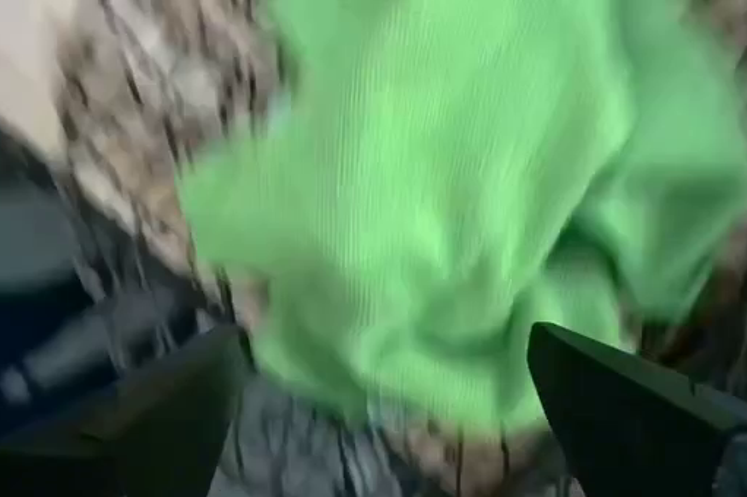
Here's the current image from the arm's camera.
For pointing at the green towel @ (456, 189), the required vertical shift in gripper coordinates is up.
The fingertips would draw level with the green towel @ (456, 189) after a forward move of 0.06 meters.
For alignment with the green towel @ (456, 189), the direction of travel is right.
